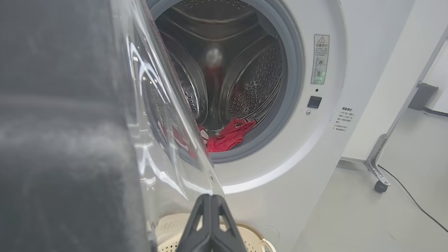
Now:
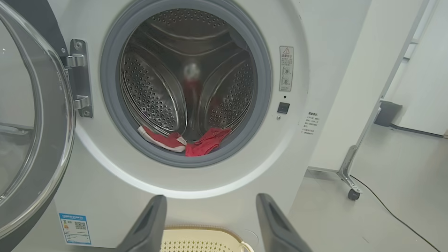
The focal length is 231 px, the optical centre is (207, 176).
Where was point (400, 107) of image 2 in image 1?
[435, 89]
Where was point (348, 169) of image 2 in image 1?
[376, 159]
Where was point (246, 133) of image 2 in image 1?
[272, 129]
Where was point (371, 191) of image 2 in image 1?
[400, 183]
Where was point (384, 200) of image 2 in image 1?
[414, 192]
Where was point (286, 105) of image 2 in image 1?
[318, 99]
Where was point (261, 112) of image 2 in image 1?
[290, 106]
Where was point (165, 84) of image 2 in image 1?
[185, 70]
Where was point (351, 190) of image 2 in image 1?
[378, 182]
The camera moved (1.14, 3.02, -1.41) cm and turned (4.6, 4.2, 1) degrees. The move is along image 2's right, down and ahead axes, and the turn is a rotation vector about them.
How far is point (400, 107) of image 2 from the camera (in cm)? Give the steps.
In image 1: (435, 89)
Lens distortion: too large to triangulate
Depth by eye ≈ 244.3 cm
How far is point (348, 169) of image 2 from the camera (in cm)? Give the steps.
In image 1: (376, 159)
Lens distortion: small
Without the rotation = (376, 159) rotated by (-4.6, -4.2, -1) degrees = (351, 175)
Parallax in y = 175 − 169 = 6 px, too small to triangulate
Depth by eye ≈ 115.1 cm
